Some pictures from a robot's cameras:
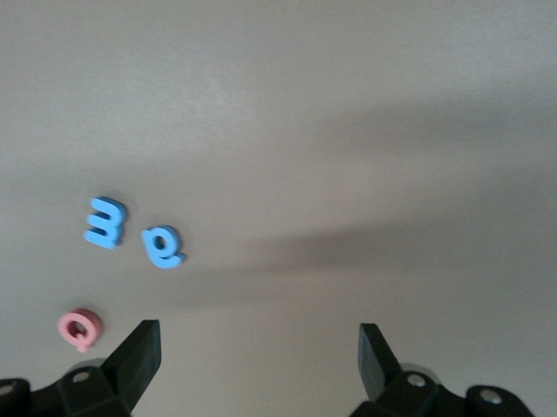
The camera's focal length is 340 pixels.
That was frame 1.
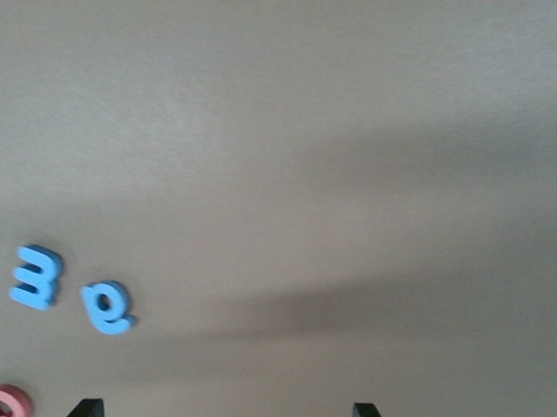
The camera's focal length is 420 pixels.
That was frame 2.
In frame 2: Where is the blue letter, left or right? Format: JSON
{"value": "left"}
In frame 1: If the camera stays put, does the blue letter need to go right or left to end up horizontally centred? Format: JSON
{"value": "right"}
